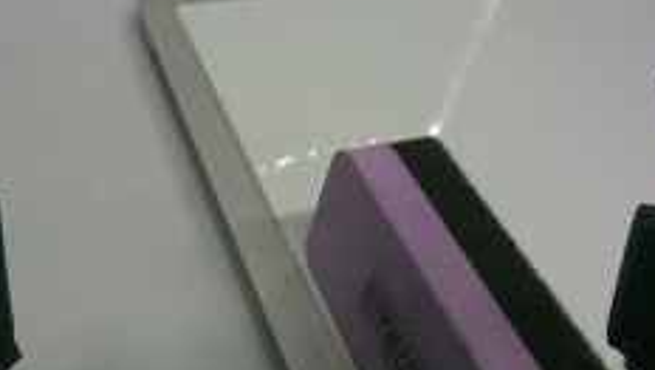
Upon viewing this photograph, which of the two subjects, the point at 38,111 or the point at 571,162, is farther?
the point at 571,162

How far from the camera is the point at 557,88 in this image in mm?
290

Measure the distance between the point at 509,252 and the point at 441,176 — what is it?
26 mm

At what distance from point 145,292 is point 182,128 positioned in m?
0.07

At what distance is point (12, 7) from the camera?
268 millimetres

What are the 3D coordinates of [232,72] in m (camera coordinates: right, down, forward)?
(-0.040, -0.047, 0.256)

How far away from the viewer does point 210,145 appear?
22.0 centimetres

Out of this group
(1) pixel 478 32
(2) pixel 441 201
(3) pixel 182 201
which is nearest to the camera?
(2) pixel 441 201

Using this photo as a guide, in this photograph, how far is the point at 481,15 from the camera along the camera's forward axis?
32.2cm

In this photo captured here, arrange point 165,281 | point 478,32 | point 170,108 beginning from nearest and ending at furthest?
point 165,281 < point 170,108 < point 478,32

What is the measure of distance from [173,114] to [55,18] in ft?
0.28

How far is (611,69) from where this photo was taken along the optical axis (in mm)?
309

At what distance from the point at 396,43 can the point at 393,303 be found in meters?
0.17

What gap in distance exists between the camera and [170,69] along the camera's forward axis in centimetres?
24.6

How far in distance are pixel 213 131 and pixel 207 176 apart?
23 millimetres

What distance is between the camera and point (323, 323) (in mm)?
178

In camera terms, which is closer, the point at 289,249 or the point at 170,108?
the point at 289,249

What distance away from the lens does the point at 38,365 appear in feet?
0.52

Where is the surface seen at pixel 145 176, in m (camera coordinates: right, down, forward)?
(-0.065, -0.003, 0.213)

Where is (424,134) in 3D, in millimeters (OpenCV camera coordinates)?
(38, -20, 251)

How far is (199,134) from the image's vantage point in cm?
22.4

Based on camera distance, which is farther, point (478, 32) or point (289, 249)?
point (478, 32)

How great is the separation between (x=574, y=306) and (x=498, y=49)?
141 millimetres
